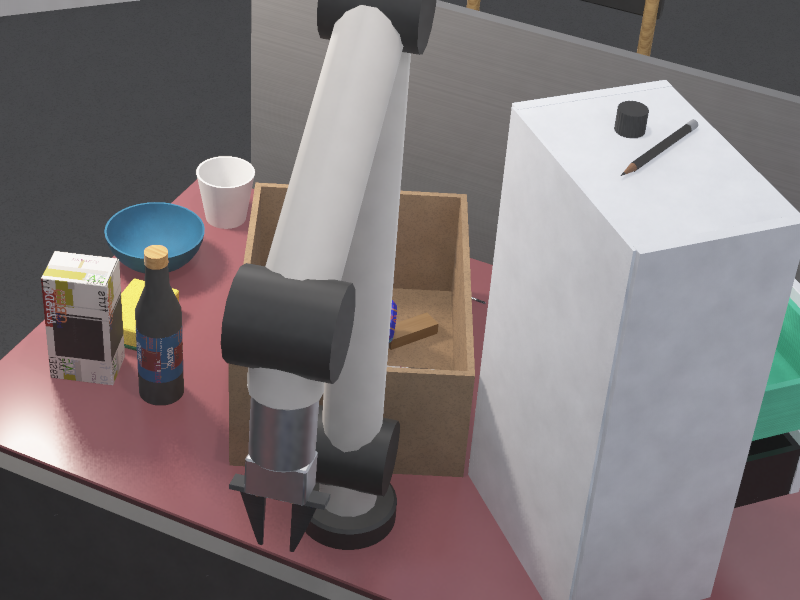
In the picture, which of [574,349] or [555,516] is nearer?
[574,349]

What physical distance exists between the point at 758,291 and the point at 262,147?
50.71 inches

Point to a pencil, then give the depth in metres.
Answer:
[661, 147], 1.635 metres

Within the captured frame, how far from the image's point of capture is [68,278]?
203.2cm

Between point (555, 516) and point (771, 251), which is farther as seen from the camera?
point (555, 516)

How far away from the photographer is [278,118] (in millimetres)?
2654

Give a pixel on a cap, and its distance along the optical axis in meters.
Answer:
(631, 119), 1.649 meters

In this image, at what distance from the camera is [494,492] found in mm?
1954

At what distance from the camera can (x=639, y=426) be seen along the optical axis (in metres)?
1.647

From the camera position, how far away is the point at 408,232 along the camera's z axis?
2271mm

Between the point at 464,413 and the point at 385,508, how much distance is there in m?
0.154

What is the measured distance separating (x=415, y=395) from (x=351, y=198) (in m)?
0.545

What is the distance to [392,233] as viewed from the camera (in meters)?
1.683

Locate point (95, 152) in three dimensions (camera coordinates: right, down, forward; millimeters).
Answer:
(-746, -361, 3865)

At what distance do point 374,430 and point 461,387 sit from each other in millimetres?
148

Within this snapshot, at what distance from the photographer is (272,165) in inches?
106.91

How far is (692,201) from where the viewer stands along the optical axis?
157.4cm

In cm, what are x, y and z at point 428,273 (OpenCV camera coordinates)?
(4.2, -3.9, 231.5)

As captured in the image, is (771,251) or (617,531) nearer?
(771,251)
